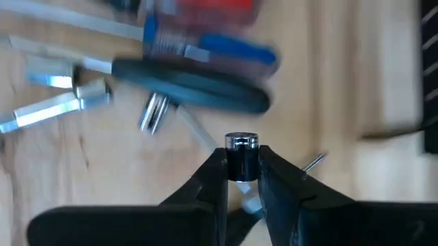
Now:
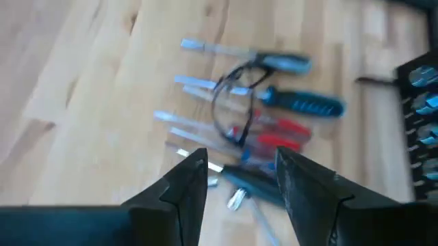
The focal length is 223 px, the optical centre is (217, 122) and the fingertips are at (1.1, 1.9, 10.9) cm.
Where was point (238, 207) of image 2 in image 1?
[157, 126]
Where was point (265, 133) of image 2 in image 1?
out of view
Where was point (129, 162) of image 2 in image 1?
out of view
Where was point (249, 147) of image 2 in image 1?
[157, 15]
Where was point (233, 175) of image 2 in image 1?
[136, 74]
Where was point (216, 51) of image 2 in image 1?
out of view
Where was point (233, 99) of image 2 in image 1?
out of view
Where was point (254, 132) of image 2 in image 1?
out of view
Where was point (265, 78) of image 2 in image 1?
out of view
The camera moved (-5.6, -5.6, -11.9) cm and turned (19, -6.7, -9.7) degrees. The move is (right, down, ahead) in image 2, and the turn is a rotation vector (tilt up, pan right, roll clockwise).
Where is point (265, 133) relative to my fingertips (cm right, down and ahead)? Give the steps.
In image 1: out of view, so can't triangulate
Estimated depth ≈ 29.8 cm
Right of the camera = (x - centre x) × depth / focal length = (265 - 217) × 29.8 / 223 = 6.4 cm
Down from the camera = (y - centre y) × depth / focal length = (133 - 122) × 29.8 / 223 = 1.5 cm
From the fingertips = (right, down, depth) - fingertips = (6.4, 1.5, 29.8) - (1.1, 1.9, 10.9) = (5.3, -0.4, 18.9) cm
Between the fingers? no
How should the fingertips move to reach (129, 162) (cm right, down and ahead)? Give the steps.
In image 1: out of view, so can't triangulate
Estimated depth ≈ 27.7 cm
Right of the camera = (x - centre x) × depth / focal length = (129 - 217) × 27.7 / 223 = -10.9 cm
Down from the camera = (y - centre y) × depth / focal length = (162 - 122) × 27.7 / 223 = 5.0 cm
From the fingertips = (right, down, depth) - fingertips = (-10.9, 5.0, 27.7) - (1.1, 1.9, 10.9) = (-12.0, 3.1, 16.8) cm
Between the fingers? no
